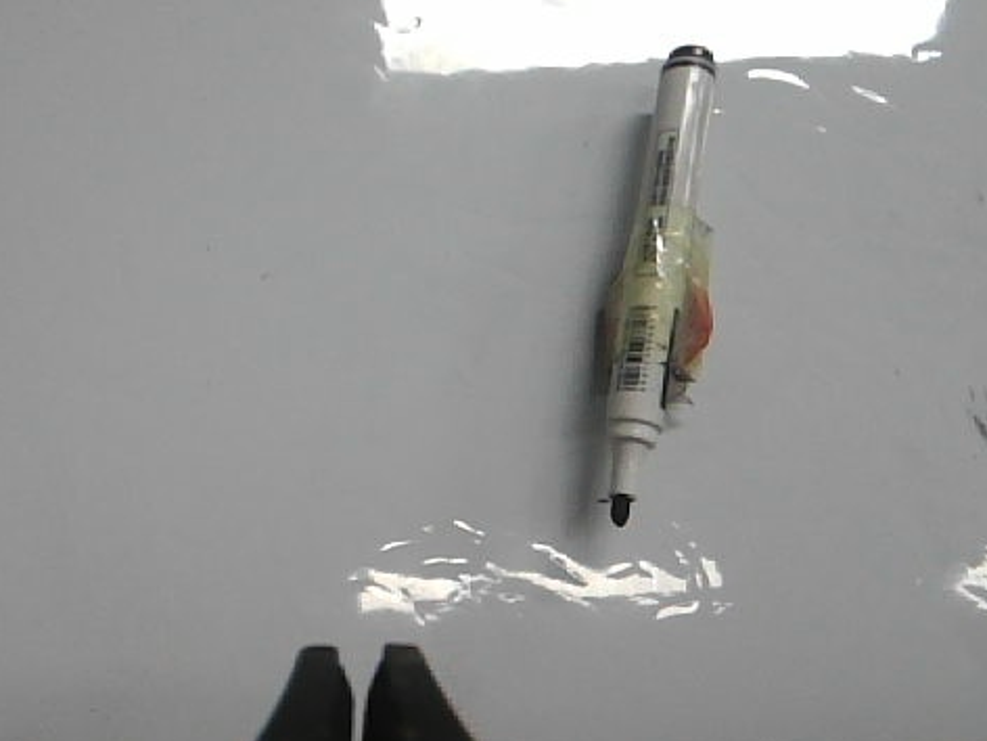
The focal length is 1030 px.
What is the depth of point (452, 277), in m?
0.290
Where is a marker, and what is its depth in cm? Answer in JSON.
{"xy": [657, 321], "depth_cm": 26.6}
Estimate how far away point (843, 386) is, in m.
0.290
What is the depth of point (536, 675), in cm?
26.8
